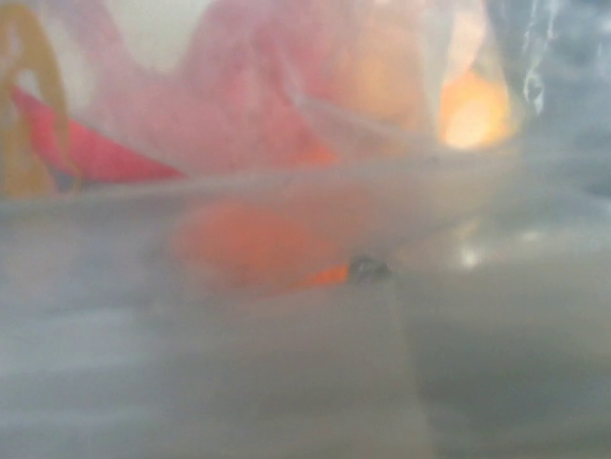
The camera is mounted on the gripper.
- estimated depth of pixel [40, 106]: 130 mm
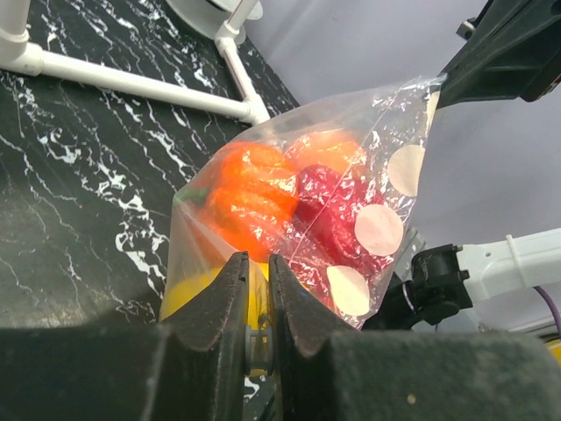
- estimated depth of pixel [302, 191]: 206 mm
